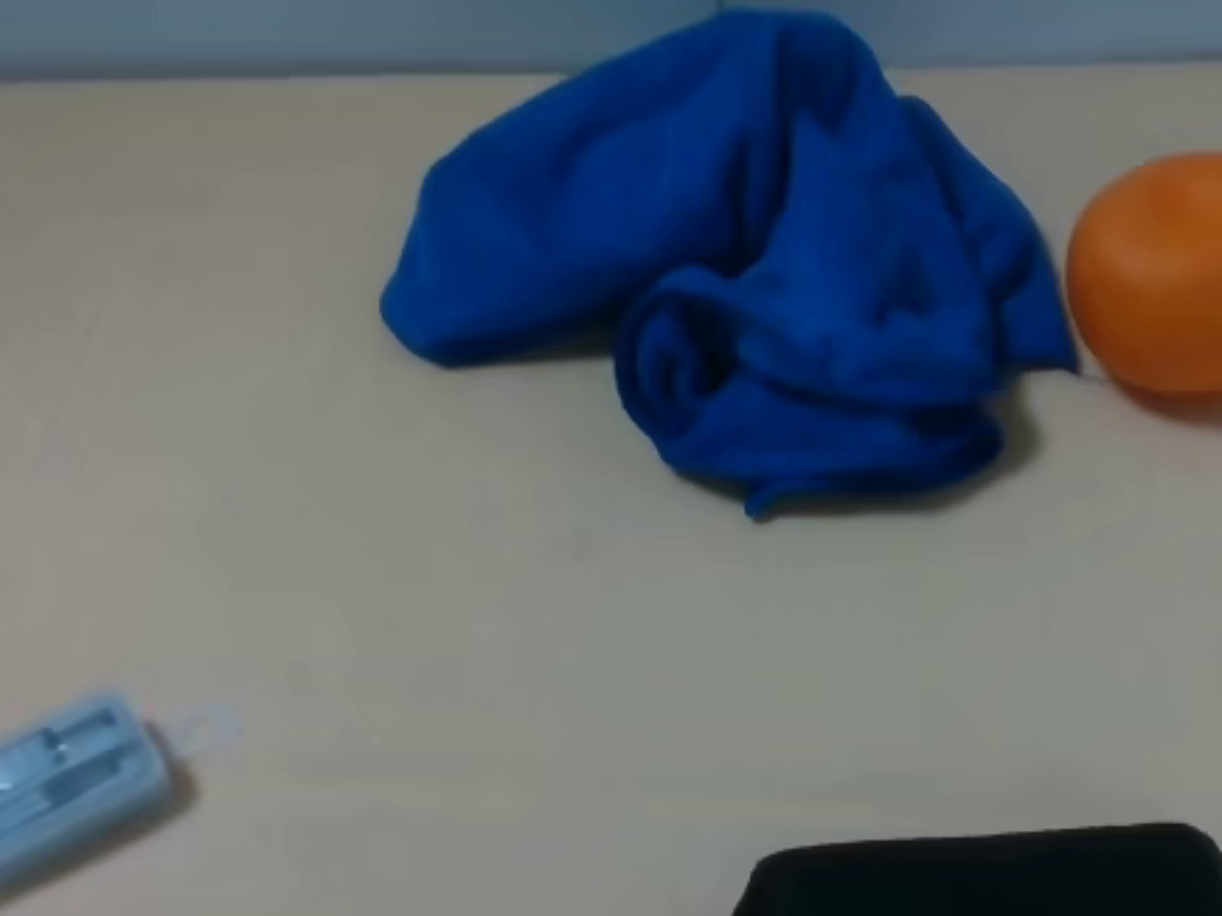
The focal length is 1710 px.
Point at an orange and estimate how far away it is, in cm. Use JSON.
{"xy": [1195, 251], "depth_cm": 49.6}
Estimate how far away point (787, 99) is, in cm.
55.2
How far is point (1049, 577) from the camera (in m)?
0.497
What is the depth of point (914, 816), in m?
0.444
